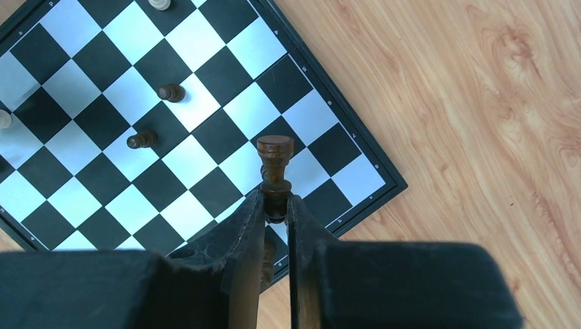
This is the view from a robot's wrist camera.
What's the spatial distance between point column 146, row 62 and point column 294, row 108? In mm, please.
128 mm
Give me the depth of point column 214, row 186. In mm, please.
263 mm
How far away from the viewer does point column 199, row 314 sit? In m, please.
0.05 m
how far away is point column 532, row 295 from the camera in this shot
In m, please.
0.32 m
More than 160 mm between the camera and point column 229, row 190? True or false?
true
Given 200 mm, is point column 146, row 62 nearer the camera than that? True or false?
false
